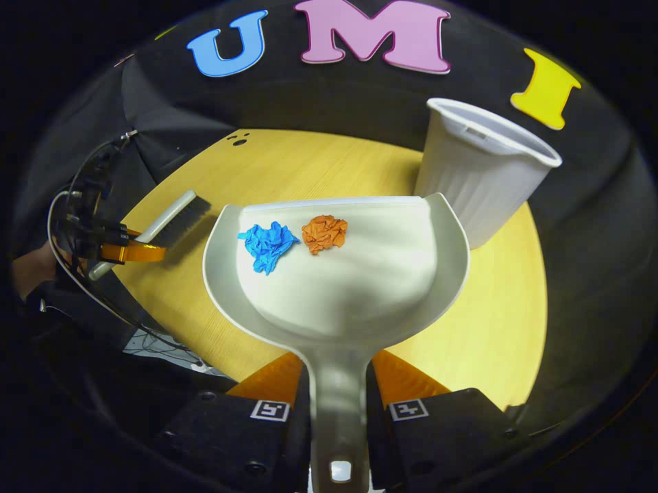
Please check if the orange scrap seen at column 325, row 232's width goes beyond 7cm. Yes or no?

no

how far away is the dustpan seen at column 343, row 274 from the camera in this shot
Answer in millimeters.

171mm

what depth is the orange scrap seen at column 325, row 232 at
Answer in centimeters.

18.3cm

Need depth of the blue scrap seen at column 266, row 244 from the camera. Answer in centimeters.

18.3cm

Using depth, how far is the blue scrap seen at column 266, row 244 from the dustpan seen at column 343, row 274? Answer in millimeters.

72mm

